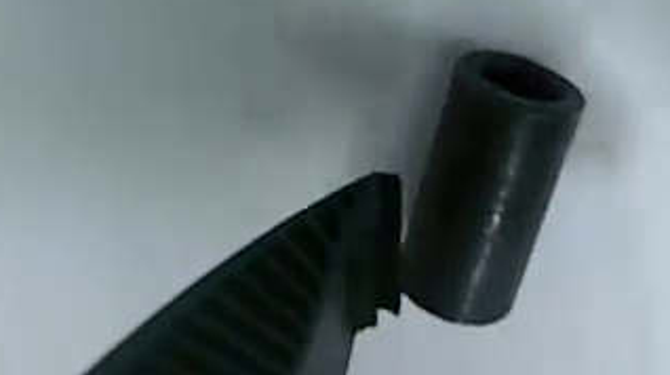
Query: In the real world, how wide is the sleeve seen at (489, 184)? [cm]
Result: Around 1.7 cm, I'd say.
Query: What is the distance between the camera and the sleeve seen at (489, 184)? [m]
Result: About 0.118 m.
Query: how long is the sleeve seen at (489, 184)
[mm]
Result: Estimated 36 mm.
